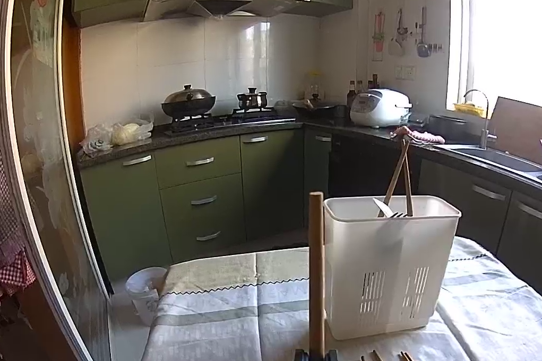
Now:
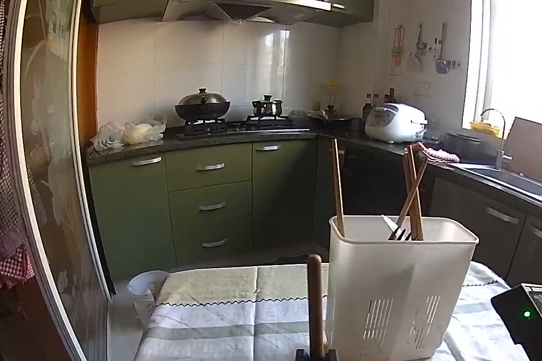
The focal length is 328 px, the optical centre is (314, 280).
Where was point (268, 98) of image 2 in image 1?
[252, 90]
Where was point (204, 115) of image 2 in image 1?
[190, 111]
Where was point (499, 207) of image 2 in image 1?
[486, 184]
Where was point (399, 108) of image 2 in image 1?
[383, 94]
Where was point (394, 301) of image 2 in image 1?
[387, 274]
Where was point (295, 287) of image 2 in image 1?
[293, 269]
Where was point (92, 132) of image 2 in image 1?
[81, 136]
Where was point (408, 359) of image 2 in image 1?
[403, 328]
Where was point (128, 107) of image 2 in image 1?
[114, 109]
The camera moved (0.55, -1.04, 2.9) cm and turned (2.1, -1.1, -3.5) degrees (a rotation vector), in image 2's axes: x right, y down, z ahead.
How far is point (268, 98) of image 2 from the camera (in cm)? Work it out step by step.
In image 1: (252, 90)
Lens distortion: too large to triangulate
Estimated depth ≈ 180.2 cm
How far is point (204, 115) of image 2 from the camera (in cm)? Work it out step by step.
In image 1: (190, 111)
Lens distortion: too large to triangulate
Estimated depth ≈ 159.8 cm
